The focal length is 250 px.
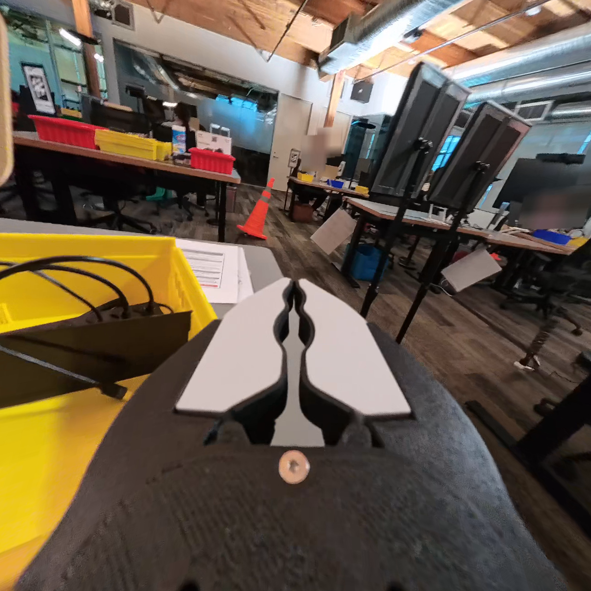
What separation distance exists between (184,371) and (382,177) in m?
0.84

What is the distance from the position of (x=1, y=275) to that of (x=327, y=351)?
224 millimetres

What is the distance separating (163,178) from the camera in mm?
1578

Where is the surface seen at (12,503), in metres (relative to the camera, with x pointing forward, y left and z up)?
(0.161, 0.184, -0.135)

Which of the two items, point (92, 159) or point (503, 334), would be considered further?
point (503, 334)

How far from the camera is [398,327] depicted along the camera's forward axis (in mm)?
1913

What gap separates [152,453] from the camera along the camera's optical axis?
5.6 cm

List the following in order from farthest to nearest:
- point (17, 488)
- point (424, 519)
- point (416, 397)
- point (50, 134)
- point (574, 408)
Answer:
1. point (50, 134)
2. point (574, 408)
3. point (17, 488)
4. point (416, 397)
5. point (424, 519)

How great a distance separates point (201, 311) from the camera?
232 mm

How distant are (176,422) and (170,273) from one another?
0.32 m

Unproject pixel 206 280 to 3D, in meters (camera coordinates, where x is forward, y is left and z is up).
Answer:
(0.470, 0.169, 0.028)

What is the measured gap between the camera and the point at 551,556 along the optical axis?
0.81m

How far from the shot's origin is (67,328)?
8.04 inches

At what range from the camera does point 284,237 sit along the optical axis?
344.3cm

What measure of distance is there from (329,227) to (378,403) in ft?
8.69

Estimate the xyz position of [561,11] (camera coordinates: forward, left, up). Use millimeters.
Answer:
(3357, -3599, 3849)

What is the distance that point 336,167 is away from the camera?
13.577 ft

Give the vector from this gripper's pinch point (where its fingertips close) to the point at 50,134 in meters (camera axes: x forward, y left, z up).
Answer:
(1.159, 1.290, 0.839)

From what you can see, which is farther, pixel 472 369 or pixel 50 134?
pixel 472 369

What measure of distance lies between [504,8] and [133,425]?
6.13m

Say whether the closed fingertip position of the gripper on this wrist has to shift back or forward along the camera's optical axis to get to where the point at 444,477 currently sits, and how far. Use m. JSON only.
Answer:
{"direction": "back", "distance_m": 0.093}

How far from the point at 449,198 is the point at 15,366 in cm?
117.9

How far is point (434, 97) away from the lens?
2.199ft

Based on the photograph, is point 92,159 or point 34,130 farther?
point 34,130

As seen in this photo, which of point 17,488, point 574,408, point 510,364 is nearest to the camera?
point 17,488

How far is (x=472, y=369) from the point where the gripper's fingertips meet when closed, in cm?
194.9

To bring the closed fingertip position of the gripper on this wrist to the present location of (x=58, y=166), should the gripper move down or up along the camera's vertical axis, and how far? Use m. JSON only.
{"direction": "up", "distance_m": 0.729}
